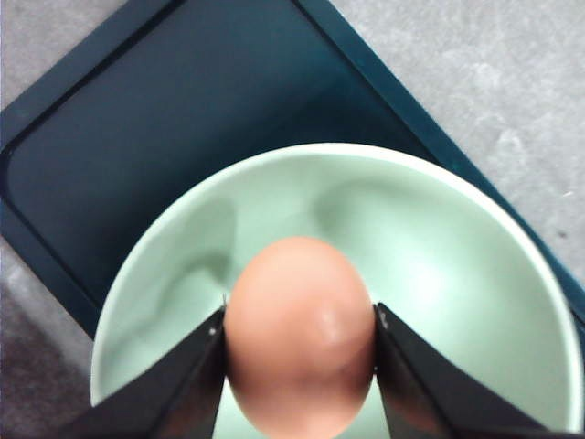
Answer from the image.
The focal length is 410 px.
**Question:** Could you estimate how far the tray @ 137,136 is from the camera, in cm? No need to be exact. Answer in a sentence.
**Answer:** Relative to the camera, the tray @ 137,136 sits at a depth of 17 cm.

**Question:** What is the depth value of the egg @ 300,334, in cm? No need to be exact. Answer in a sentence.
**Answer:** The egg @ 300,334 appears at a camera distance of 9 cm.

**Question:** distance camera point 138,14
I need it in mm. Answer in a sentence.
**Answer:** Measured from the camera, point 138,14 is 172 mm away.

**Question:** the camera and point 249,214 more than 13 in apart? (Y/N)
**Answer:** N.

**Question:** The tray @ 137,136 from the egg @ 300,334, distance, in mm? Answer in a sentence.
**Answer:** distance from the tray @ 137,136 to the egg @ 300,334 is roughly 121 mm

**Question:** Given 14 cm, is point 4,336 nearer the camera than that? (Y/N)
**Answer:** N.

